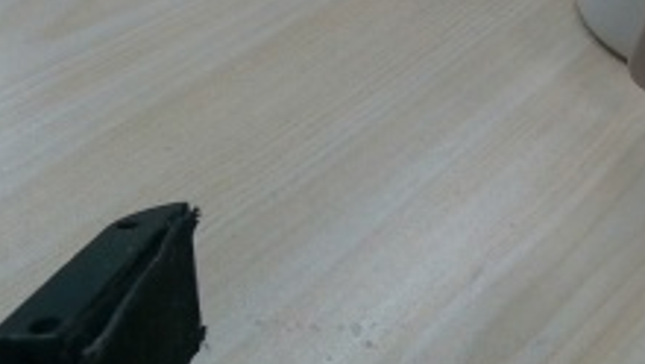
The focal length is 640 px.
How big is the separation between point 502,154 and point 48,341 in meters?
0.150

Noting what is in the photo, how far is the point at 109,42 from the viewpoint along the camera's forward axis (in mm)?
222

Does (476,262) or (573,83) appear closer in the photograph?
(476,262)

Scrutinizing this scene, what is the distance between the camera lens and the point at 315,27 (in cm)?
22.6

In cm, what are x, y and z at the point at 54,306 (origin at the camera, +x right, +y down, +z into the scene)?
(-2.9, 1.3, 7.1)

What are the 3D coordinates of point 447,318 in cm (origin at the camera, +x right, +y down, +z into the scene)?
(3.1, 3.4, 15.6)

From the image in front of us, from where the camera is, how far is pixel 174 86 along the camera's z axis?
0.208 metres

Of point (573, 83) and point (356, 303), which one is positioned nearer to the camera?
point (356, 303)

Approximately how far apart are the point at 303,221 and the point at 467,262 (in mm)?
46

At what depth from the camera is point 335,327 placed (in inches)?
6.13

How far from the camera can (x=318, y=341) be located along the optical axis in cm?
15.3

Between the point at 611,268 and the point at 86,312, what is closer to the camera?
the point at 86,312

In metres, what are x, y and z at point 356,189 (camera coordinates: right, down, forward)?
(0.010, 0.002, 0.181)

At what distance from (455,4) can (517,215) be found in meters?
0.096

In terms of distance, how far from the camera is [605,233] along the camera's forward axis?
0.170 m

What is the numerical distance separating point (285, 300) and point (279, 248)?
0.052 ft

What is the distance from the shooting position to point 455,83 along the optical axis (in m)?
0.208

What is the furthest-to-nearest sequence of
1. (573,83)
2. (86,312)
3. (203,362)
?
(573,83)
(203,362)
(86,312)

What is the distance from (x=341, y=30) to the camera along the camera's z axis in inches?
8.85

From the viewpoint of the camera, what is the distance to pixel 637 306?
0.511 ft

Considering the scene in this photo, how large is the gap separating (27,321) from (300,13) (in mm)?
180

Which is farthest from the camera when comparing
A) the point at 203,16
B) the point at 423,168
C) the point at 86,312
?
the point at 203,16

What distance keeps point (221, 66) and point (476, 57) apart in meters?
0.086
